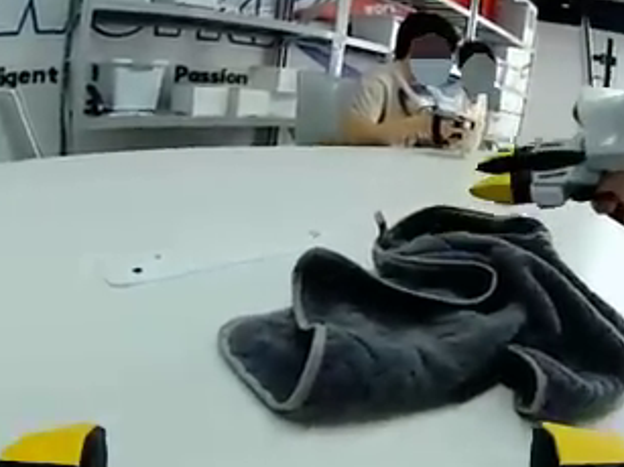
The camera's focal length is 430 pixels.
Operator: what depth is pixel <568, 7> at
Measure in millimetres.
Robot: Relative to the camera, pixel <568, 7> sits at a depth of 4068 mm.
Operator: Determine the distance from the grey towel @ <431, 315> to the white table @ <5, 336>. Measure in millimetres.
Robot: A straight line from the grey towel @ <431, 315> to the white table @ <5, 336> would be 331 mm long.
Operator: 500 mm — is the white table @ <5, 336> closer than that to the camera?
Robot: Yep.
Operator: depth of the grey towel @ <431, 315>
Measure in millimetres.
Robot: The range from the camera to the grey towel @ <431, 315> is 324 mm.
Operator: Is the distance from the camera to pixel <33, 451> greater than the distance to pixel <413, 293>?
Robot: Nope.
Operator: Which is closer to the camera if you compare pixel <307, 110> and pixel <25, 264>?
Robot: Comparing pixel <307, 110> with pixel <25, 264>, the nearer to the camera is pixel <25, 264>.
